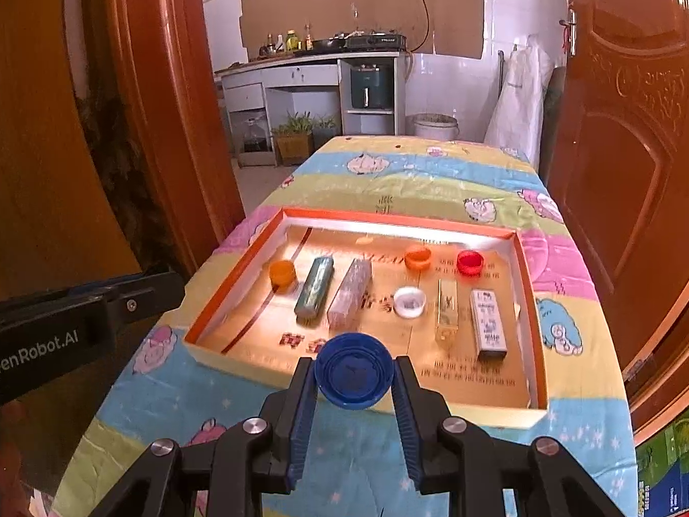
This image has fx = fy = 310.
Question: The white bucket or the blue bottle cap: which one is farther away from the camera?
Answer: The white bucket.

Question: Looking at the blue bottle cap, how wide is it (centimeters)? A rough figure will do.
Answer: Around 3cm.

